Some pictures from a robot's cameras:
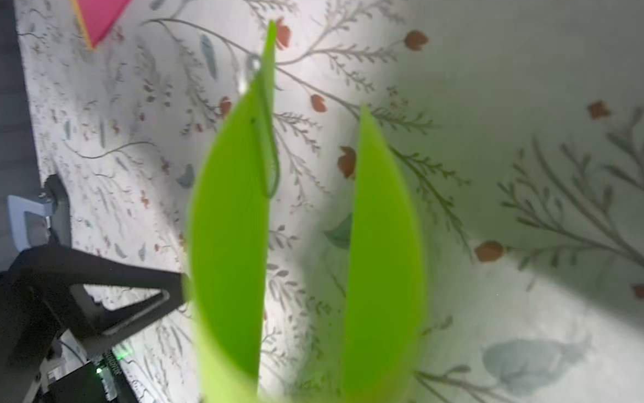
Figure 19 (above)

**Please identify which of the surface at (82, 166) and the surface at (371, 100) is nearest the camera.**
surface at (371, 100)

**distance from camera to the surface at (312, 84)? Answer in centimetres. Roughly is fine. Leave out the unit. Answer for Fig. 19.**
14

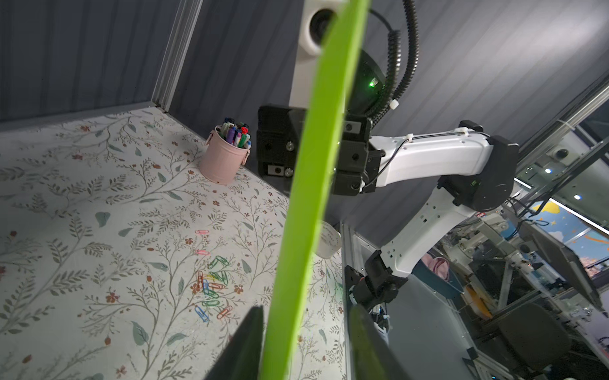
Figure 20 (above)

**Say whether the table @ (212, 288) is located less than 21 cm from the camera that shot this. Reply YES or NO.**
NO

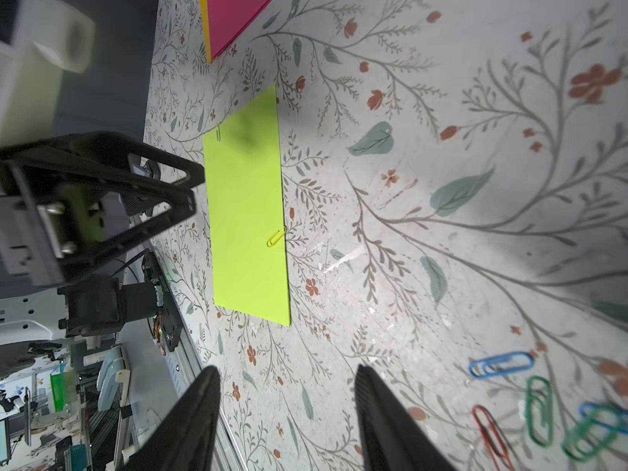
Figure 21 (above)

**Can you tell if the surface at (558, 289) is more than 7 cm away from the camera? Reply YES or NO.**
YES

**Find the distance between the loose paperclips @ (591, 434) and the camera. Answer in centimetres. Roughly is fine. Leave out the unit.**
12

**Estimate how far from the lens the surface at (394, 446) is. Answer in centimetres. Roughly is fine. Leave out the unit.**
7

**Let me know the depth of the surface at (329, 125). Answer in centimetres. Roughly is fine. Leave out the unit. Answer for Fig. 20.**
7

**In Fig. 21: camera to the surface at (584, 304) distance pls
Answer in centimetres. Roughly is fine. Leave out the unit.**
12

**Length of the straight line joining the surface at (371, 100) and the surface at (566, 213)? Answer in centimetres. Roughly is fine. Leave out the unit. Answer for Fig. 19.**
6

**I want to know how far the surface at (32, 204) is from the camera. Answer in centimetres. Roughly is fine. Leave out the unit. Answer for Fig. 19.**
43

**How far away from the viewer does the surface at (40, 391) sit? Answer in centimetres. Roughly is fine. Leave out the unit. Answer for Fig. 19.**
20

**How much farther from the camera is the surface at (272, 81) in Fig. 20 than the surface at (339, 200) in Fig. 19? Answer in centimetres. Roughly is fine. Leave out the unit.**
53

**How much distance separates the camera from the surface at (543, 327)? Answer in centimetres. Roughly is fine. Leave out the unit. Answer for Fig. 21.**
13

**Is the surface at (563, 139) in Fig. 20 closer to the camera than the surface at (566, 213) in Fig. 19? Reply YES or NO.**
NO

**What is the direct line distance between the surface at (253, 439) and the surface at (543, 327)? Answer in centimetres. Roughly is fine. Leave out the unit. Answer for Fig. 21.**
29

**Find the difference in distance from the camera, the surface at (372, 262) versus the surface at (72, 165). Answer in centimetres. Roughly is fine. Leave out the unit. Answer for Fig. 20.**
15

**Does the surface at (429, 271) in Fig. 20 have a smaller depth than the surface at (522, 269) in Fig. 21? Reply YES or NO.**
NO

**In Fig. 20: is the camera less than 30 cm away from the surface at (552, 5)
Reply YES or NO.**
NO

